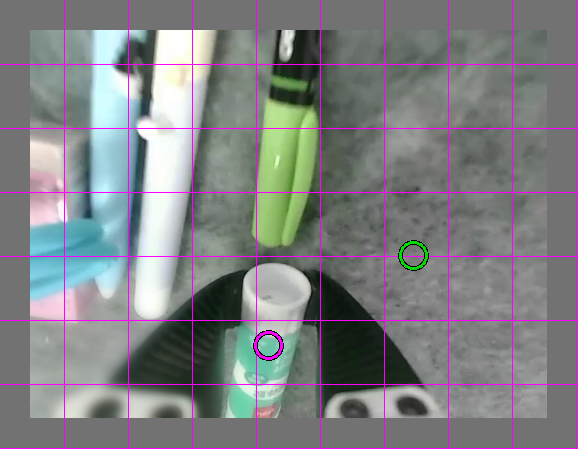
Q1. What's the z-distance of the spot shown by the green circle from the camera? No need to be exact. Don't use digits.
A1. Twelve centimetres.

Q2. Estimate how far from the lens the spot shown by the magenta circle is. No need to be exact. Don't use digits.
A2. Eleven centimetres.

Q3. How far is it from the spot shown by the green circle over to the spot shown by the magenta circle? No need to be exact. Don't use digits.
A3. Five centimetres.

